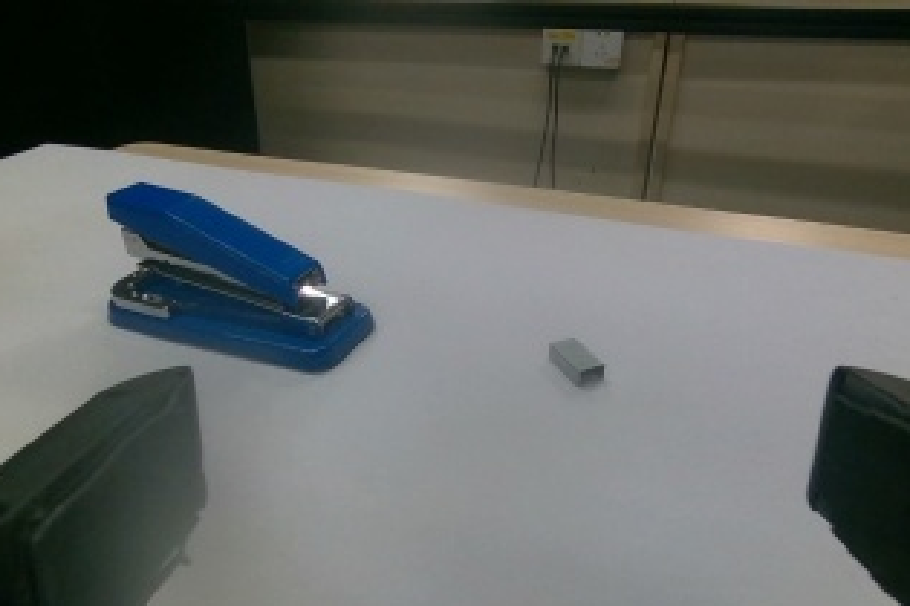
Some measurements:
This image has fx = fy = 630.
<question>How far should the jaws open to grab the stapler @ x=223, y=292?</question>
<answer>60 millimeters</answer>
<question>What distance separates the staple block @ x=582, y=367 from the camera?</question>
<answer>260 millimeters</answer>
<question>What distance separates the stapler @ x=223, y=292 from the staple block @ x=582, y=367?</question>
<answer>166 millimeters</answer>
